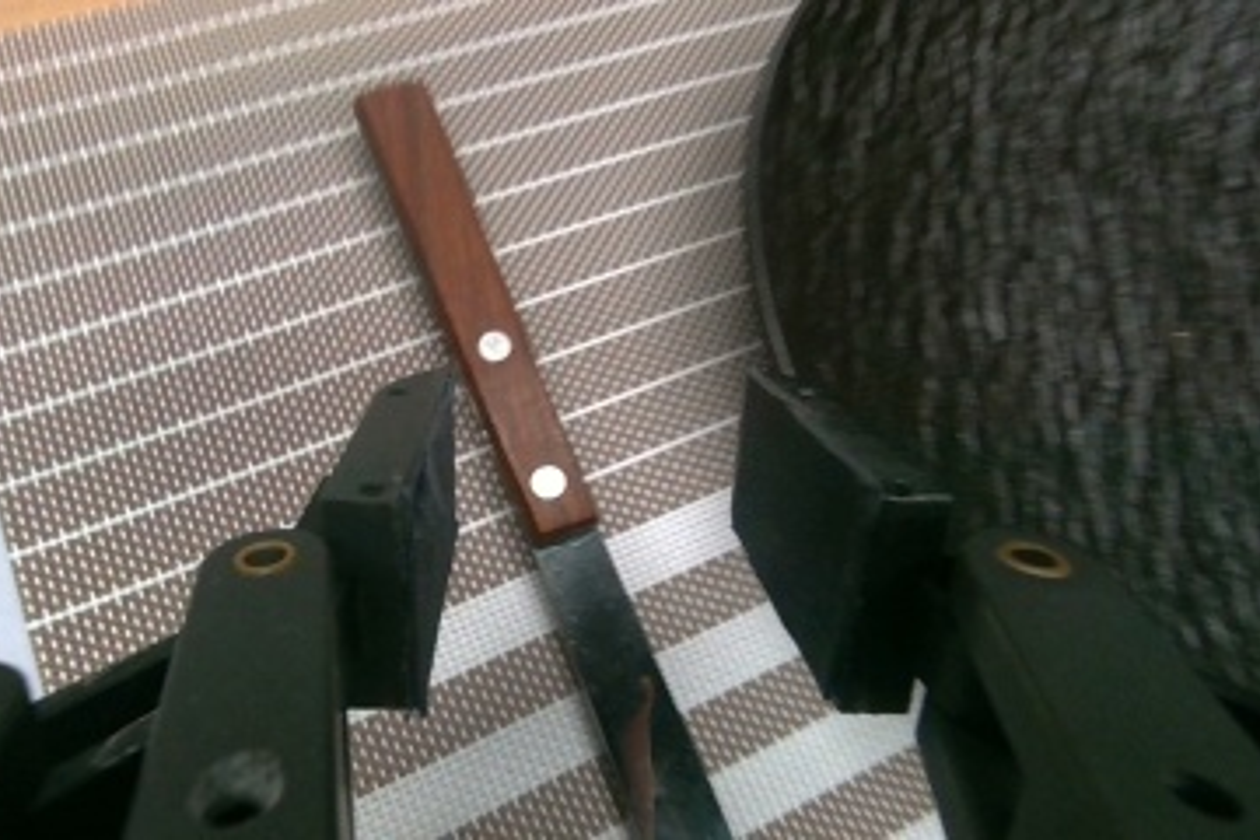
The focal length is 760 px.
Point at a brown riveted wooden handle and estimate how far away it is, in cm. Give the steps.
Pixel: (404, 134)
Edge pixels: (441, 325), (509, 297)
Span in the image = sqrt((509 - 441)**2 + (325 - 297)**2) = 74 px
Physical span ~ 1.4 cm
Distance from the camera = focal length * physical span / span in the image = 760 * 1.4 / 74 = 14.4 cm
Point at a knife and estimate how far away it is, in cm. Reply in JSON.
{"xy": [663, 792], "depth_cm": 13.1}
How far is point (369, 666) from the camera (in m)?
0.081
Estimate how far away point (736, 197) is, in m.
0.168
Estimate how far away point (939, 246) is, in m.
0.157
